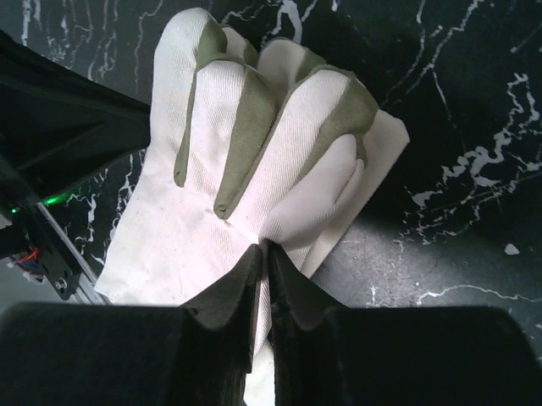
* **the spot at pixel 474,183 camera range:** 12.5 centimetres
* **the spot at pixel 261,390 observed depth:** 17.3 centimetres
* **the spot at pixel 401,225 depth estimate:** 14.5 centimetres
* **distance between the spot at pixel 401,225 and the spot at pixel 261,390:** 11.2 centimetres
